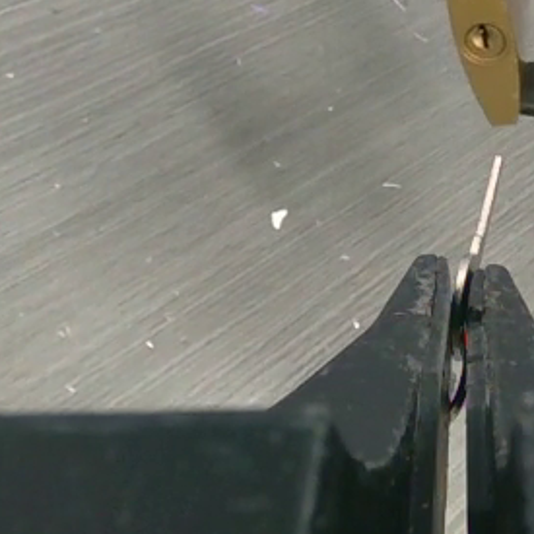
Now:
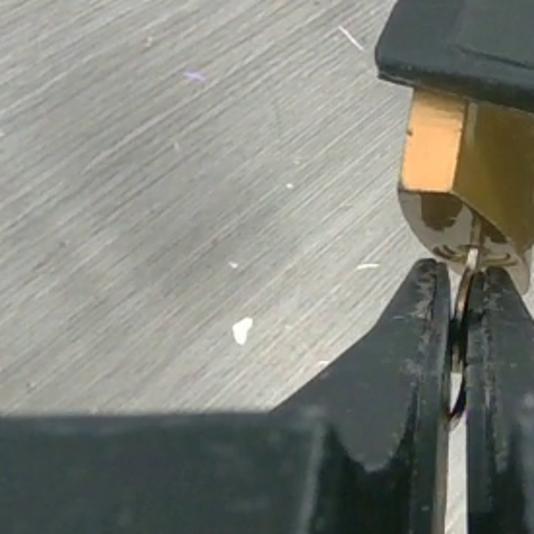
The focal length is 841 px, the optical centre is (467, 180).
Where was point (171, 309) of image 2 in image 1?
[221, 190]
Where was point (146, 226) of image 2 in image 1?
[208, 120]
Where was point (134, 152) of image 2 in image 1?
[204, 61]
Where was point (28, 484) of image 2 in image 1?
on the gripper
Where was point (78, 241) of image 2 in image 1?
[151, 123]
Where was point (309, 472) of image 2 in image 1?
on the gripper
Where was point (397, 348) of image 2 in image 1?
on the gripper
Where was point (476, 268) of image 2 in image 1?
on the gripper
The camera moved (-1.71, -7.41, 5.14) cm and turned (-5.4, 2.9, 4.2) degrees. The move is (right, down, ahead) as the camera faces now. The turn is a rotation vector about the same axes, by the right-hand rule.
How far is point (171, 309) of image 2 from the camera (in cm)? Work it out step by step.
In image 1: (221, 190)
Lens distortion: small
With the camera's turn undone = (221, 190) rotated by (5.4, -2.9, -4.2) degrees = (172, 130)
Parallax in y = 130 - 309 = -179 px
Pixels from centre = 130 - 180 = -50 px
Depth = (focal length × move down - pixels from centre × move ahead) / parallax = (841 × (-7.41) - (-50) × 5.14) / (-179) = (-6231.81 - (-257)) / (-179) = -5974.81 / (-179) = 33.4 cm
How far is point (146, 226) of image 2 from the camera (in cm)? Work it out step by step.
In image 1: (208, 120)
Lens distortion: small
With the camera's turn undone = (208, 120) rotated by (5.4, -2.9, -4.2) degrees = (151, 59)
Parallax in y = 59 - 226 = -167 px
Pixels from centre = 59 - 180 = -121 px
Depth = (focal length × move down - pixels from centre × move ahead) / parallax = (841 × (-7.41) - (-121) × 5.14) / (-167) = (-6231.81 - (-621.94)) / (-167) = -5609.87 / (-167) = 33.6 cm
